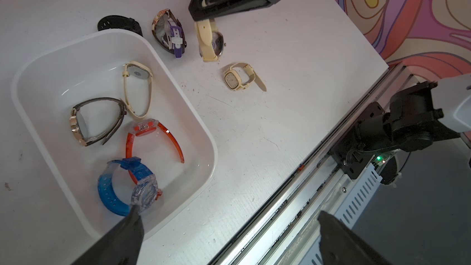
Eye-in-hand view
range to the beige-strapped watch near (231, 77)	13.8 inches
